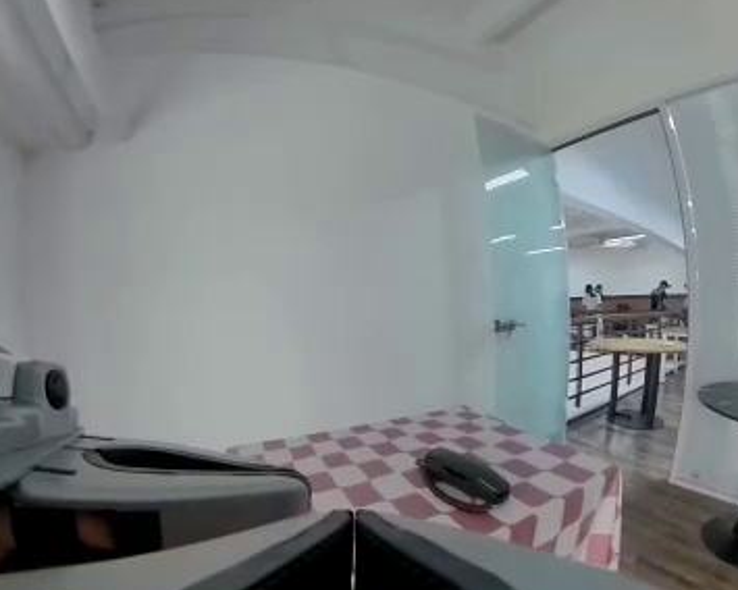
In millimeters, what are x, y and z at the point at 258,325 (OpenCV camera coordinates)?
(-496, 127, 1357)

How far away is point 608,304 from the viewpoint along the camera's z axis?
3045 millimetres

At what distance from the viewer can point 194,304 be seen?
1249mm

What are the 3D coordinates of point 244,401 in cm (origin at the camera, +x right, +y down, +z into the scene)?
(-56.5, 47.2, 129.0)

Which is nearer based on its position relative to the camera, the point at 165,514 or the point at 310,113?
the point at 165,514

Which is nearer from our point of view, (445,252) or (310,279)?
(310,279)

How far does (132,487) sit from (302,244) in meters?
1.453

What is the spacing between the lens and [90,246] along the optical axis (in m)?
1.081

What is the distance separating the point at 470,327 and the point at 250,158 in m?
1.490

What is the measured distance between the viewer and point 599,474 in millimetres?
511

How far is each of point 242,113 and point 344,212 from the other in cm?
70.5

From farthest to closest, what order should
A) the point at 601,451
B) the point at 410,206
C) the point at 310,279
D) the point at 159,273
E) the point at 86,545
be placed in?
the point at 601,451 > the point at 410,206 > the point at 310,279 > the point at 159,273 > the point at 86,545

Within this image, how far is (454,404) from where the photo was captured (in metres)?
1.765

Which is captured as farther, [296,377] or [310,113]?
[310,113]

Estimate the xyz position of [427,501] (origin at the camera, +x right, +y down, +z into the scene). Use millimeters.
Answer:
(115, 382, 502)

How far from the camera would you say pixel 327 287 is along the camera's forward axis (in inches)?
59.35

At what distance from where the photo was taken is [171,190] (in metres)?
1.246

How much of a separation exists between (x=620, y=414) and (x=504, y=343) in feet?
6.547

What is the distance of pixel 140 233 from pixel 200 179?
1.172ft

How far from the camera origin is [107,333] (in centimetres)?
107.8

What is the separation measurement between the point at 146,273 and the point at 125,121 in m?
0.747

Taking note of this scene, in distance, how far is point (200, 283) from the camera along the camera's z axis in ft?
4.162

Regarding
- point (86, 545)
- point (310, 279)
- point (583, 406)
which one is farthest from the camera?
point (583, 406)
